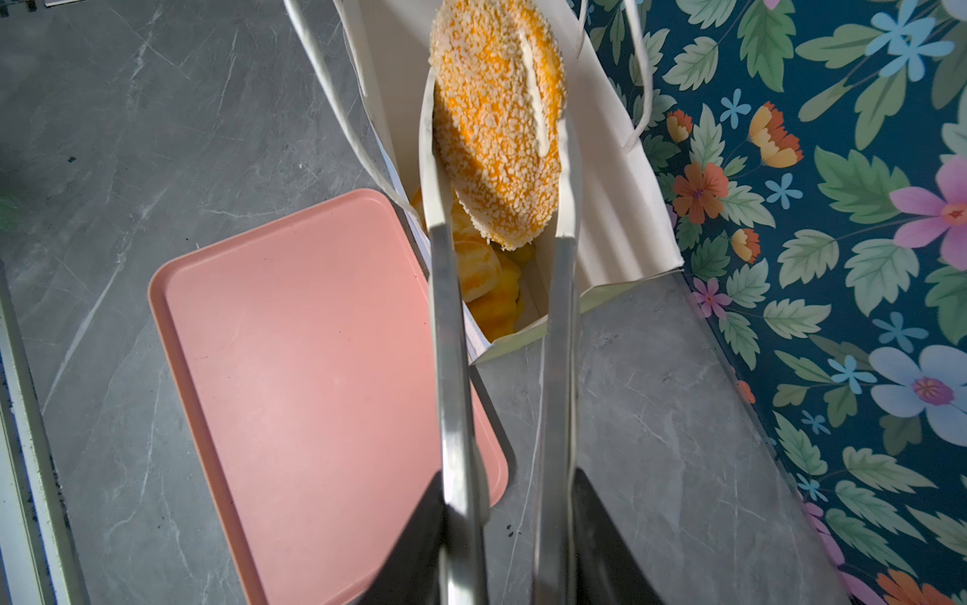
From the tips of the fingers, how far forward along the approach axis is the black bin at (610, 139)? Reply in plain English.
I'd need a view that shows the black bin, and this one doesn't.
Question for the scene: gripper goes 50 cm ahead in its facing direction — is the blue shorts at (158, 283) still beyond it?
I don't see any blue shorts in this image.
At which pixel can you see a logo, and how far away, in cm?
I don't see the logo anywhere in the frame.
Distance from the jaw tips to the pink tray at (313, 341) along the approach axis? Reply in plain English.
Around 26.3 cm forward.
